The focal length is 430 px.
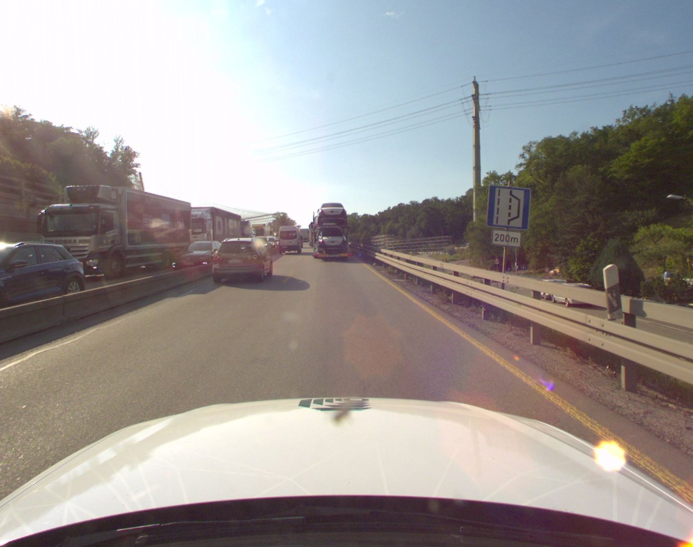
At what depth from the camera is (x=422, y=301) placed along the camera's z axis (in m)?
10.3

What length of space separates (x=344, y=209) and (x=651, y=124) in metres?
78.2

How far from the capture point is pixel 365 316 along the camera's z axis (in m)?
8.58

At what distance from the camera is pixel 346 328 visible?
7430 mm

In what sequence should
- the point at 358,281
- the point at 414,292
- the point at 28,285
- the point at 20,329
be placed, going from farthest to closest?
the point at 358,281 → the point at 414,292 → the point at 28,285 → the point at 20,329

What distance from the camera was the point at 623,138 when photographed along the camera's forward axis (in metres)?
79.6

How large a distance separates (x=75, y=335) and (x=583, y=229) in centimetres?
4639

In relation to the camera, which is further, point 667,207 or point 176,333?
point 667,207

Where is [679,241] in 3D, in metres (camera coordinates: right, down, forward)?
(42.50, -4.22, 57.01)

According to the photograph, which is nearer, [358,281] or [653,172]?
[358,281]

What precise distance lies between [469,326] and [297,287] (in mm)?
6795

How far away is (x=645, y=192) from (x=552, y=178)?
14.0 m

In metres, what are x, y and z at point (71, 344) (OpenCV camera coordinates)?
(-4.02, 1.02, 6.18)

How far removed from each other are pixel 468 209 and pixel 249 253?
774 centimetres

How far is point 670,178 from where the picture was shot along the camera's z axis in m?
71.4

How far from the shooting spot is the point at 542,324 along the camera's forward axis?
20.0 feet

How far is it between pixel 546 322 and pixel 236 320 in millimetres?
5283

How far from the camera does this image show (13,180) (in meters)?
21.1

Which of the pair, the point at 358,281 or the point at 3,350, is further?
the point at 358,281

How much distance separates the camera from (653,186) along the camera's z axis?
73.8 m

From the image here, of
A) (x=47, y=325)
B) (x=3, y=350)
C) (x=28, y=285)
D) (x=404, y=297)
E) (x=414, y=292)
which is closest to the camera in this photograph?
(x=3, y=350)

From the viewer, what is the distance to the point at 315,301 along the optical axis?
1039 centimetres

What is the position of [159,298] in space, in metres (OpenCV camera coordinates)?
(-5.00, 0.63, 11.28)
